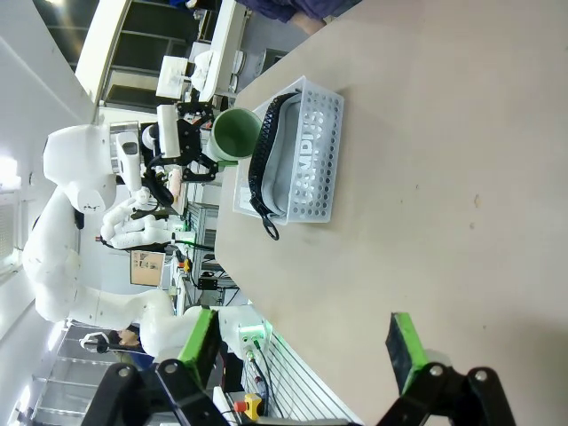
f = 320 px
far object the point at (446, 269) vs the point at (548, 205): the point at (446, 269)
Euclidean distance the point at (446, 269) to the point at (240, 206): 461mm
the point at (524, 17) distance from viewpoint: 187mm
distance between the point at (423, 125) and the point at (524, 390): 274mm
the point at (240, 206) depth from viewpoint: 657mm
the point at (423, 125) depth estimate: 312mm
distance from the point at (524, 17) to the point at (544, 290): 236mm
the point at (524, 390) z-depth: 174mm
